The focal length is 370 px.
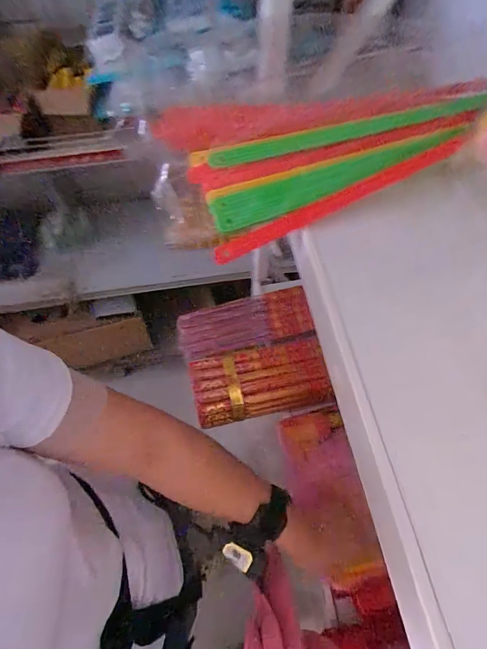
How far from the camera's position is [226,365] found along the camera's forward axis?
631 millimetres

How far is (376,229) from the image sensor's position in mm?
372

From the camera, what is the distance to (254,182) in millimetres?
369

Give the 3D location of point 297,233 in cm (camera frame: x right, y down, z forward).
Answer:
(5.4, -9.1, 37.1)

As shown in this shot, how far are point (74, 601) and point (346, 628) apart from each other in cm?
35.7

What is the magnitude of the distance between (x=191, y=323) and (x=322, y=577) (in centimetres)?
43.5

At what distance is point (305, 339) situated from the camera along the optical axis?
0.651m

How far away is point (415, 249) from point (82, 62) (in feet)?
2.286

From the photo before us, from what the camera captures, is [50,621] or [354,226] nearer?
[50,621]

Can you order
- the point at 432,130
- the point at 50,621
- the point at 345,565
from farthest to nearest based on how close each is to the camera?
1. the point at 345,565
2. the point at 432,130
3. the point at 50,621

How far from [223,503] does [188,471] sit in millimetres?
51

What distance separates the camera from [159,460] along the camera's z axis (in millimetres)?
387

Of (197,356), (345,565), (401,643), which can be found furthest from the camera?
(197,356)

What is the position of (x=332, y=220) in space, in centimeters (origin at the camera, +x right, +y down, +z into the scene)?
(8.9, -10.4, 37.2)

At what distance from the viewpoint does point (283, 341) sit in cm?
65.5

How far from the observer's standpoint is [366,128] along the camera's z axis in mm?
391

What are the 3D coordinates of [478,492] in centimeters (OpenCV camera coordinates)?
(22.2, 15.9, 35.1)

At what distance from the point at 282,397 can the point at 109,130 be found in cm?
59.2

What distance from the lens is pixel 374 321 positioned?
43.0 centimetres

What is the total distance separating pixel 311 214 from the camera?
14.57 inches

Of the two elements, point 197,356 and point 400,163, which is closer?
point 400,163

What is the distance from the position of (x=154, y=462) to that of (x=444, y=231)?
36.8 centimetres

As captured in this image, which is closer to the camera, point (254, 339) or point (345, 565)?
point (345, 565)
